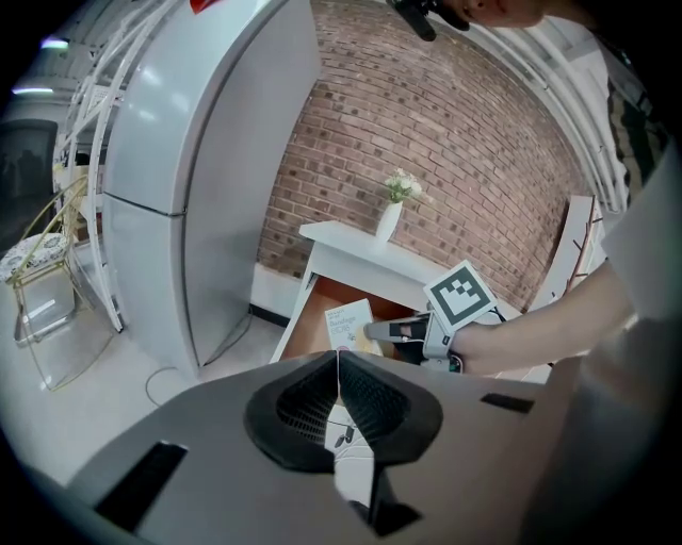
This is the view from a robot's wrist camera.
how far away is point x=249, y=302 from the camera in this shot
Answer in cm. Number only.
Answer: 98.1
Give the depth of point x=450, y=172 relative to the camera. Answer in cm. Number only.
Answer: 69.4
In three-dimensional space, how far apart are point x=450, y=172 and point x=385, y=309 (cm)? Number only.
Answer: 84.7
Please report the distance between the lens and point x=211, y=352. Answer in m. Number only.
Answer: 0.613
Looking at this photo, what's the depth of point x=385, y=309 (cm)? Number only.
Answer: 46.9
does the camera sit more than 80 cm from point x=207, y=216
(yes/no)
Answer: no
